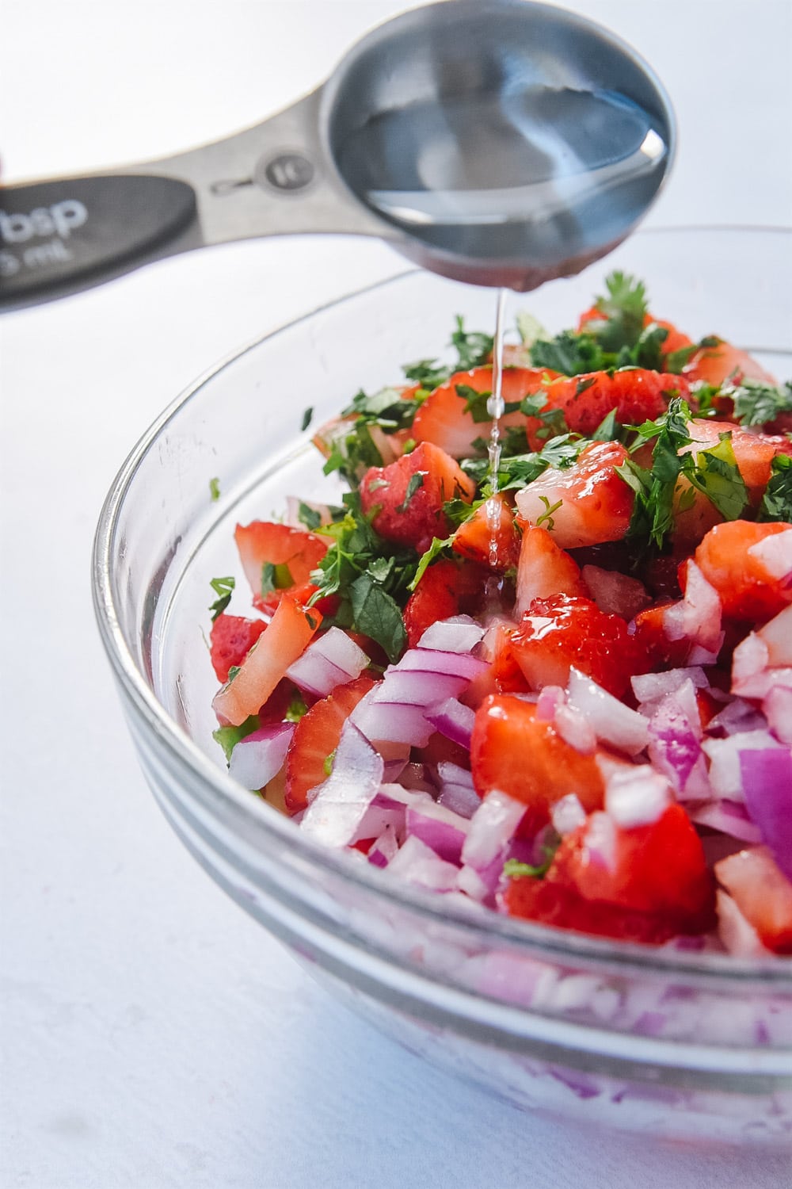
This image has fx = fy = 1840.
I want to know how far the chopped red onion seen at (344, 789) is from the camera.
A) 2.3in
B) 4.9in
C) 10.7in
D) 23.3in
C)
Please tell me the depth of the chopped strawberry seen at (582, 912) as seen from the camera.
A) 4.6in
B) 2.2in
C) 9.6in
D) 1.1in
C)
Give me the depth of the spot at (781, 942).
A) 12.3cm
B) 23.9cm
B)
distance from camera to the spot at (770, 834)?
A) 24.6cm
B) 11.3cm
A)
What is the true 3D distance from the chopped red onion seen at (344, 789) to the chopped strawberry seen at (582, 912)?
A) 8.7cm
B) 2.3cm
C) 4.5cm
C)
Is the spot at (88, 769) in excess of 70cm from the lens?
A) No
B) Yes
A)
